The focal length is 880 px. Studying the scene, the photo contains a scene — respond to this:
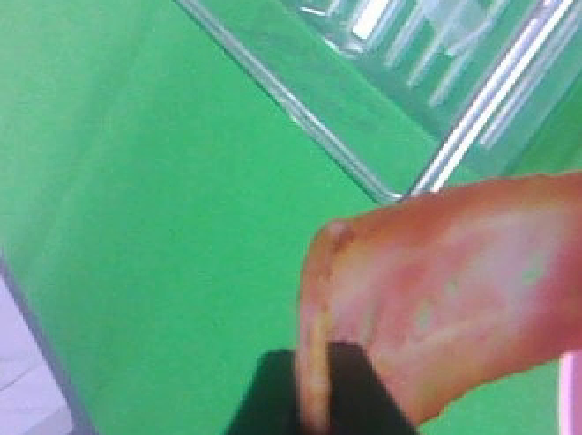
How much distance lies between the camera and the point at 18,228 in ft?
1.447

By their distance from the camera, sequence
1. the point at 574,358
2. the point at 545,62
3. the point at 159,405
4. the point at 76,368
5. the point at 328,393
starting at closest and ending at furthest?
1. the point at 328,393
2. the point at 574,358
3. the point at 545,62
4. the point at 159,405
5. the point at 76,368

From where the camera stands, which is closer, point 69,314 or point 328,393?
point 328,393

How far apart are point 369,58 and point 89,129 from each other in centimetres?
16.1

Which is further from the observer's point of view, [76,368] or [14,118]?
[14,118]

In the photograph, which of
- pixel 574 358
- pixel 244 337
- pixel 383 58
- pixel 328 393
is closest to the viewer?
pixel 328 393

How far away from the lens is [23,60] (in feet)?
1.435

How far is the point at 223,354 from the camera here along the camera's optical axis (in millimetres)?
342

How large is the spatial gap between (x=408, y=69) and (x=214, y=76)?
93 millimetres

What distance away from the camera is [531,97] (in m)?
0.253

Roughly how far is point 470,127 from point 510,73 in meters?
0.016

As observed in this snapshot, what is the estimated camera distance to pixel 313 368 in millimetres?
107

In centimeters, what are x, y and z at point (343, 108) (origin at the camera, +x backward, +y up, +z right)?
(-27.5, 3.4, 1.6)

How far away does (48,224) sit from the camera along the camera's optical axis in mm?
424

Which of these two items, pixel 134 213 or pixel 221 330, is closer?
pixel 221 330

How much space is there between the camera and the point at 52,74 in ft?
1.381

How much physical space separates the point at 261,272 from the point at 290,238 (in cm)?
1.9

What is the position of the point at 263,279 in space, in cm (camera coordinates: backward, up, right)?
(-32.7, -2.3, -1.0)

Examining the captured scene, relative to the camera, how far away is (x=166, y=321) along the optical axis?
14.35 inches

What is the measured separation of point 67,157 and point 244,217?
12.0cm

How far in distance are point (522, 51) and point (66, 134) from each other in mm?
262

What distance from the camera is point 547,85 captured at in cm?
25.0

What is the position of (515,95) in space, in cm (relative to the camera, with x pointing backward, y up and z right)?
(-25.6, 3.6, 6.6)
